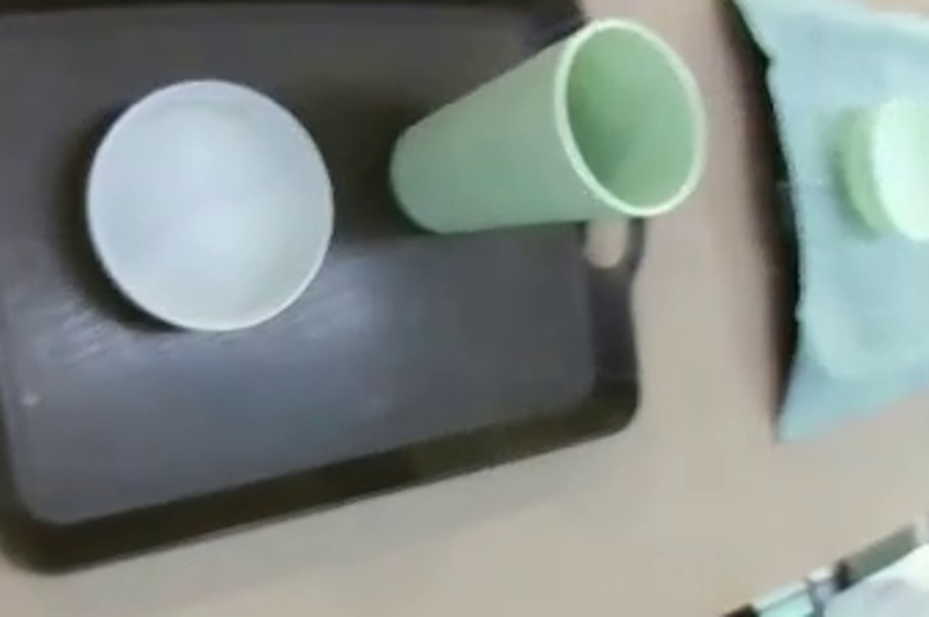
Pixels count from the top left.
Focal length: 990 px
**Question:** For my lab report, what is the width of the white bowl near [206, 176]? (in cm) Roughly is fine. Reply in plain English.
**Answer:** The width across the white bowl near [206, 176] works out to 12 cm.

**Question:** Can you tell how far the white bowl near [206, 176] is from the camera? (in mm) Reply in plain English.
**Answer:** Seen from the camera, the white bowl near [206, 176] lies at a depth of 483 mm.

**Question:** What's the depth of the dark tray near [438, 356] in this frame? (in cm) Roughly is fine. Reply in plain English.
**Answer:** The dark tray near [438, 356] lies at roughly 60 cm from the camera.

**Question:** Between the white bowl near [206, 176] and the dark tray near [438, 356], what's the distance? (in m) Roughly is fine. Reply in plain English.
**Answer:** The Euclidean distance from the white bowl near [206, 176] to the dark tray near [438, 356] measures 0.19 m.

